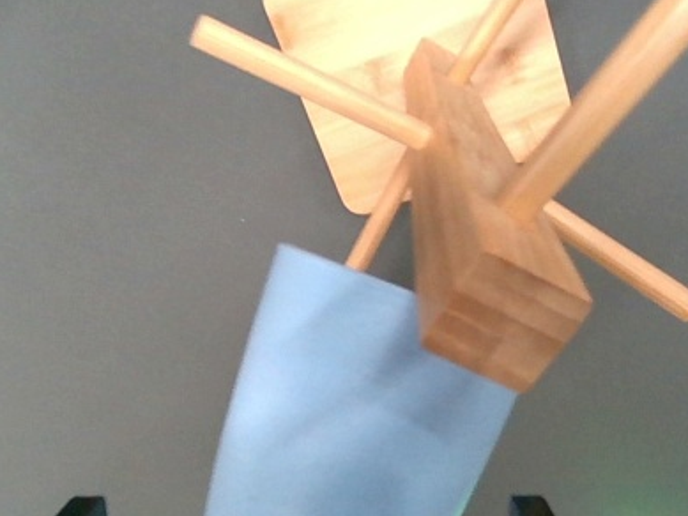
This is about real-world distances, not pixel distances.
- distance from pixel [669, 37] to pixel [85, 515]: 14.7 cm
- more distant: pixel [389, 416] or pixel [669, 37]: pixel [389, 416]
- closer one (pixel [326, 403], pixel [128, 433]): pixel [326, 403]
